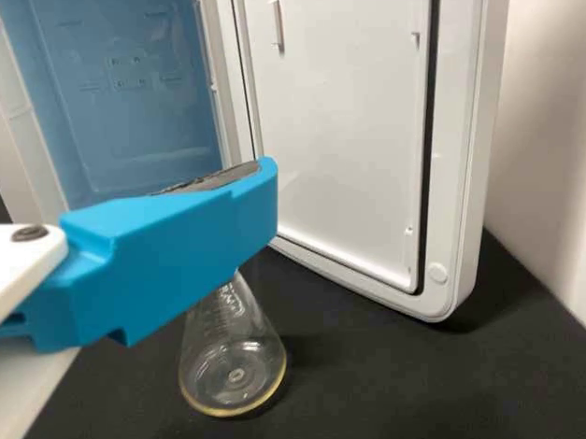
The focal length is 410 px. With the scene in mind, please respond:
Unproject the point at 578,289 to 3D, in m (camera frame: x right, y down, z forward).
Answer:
(0.232, 0.057, 0.335)

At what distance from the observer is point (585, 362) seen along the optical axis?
11.56 inches

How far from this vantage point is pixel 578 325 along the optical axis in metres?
0.325

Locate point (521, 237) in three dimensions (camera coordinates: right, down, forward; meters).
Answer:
(0.226, 0.018, 0.410)

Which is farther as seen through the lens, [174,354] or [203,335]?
[174,354]

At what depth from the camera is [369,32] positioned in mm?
285

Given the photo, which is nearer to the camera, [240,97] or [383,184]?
[383,184]

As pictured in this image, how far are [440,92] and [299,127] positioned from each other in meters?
0.147

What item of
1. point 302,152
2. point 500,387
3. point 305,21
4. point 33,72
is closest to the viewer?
point 500,387

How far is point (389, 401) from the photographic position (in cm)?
28.6

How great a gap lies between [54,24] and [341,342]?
55.1 centimetres

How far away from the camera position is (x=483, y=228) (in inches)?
18.50

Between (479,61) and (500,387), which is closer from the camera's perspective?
(479,61)

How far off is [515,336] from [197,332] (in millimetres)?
245

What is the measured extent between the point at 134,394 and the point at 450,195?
0.279m

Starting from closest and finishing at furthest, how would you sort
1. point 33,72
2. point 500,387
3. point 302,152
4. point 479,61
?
point 479,61 < point 500,387 < point 302,152 < point 33,72

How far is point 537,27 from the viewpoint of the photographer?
1.198 ft

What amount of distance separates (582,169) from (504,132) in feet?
0.381

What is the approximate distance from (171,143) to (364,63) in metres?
0.425

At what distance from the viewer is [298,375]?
0.314 m

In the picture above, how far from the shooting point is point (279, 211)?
451 millimetres

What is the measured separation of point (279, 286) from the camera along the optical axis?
41.7cm

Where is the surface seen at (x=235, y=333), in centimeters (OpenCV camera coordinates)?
(-4.2, 8.3, 29.3)
